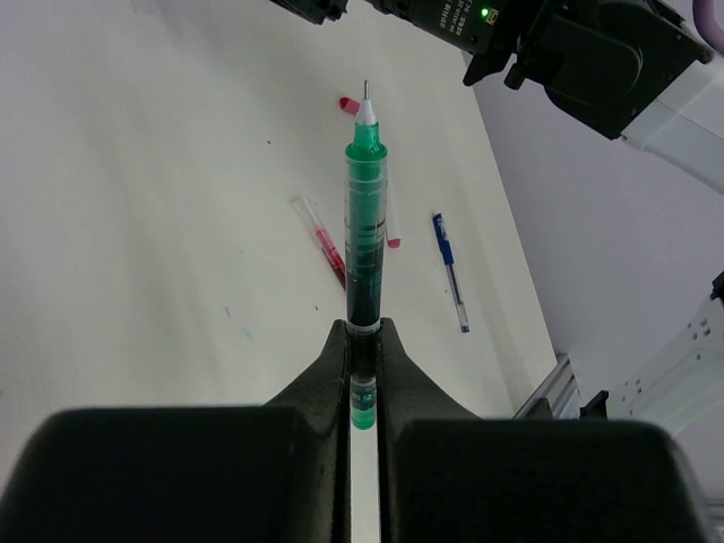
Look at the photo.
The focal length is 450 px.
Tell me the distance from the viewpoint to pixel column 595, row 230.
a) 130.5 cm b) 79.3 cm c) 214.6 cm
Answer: b
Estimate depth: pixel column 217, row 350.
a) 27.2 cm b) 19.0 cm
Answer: a
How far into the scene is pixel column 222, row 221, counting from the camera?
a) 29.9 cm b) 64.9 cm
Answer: a
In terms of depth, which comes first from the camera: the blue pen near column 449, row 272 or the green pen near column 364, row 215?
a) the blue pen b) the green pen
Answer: b
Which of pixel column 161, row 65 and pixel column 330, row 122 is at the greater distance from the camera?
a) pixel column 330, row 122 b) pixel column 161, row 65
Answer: a
